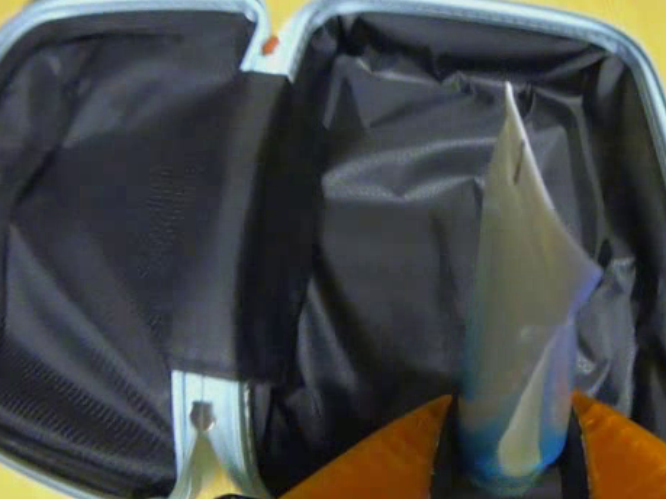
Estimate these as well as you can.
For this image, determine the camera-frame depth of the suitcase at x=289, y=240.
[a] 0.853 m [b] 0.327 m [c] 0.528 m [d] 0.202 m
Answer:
[d] 0.202 m
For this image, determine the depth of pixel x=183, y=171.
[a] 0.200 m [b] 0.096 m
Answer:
[a] 0.200 m
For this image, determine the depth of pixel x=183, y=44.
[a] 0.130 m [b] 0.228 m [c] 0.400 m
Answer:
[b] 0.228 m
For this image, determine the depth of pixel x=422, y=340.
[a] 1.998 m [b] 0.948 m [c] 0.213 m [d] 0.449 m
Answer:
[c] 0.213 m
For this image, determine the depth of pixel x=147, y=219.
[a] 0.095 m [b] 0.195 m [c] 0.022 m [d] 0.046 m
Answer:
[b] 0.195 m
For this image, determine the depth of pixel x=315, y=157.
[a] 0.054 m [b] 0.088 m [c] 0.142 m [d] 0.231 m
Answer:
[d] 0.231 m
